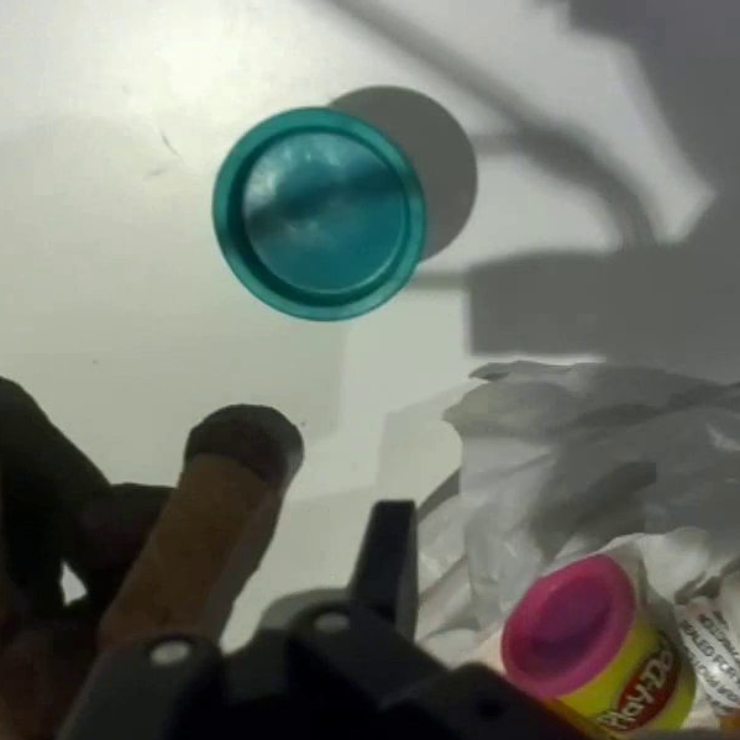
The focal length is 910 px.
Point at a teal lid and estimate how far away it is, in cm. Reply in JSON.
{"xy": [320, 213], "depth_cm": 22.1}
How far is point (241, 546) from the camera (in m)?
0.274
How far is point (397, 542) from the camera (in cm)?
13.7
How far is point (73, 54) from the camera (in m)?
0.250
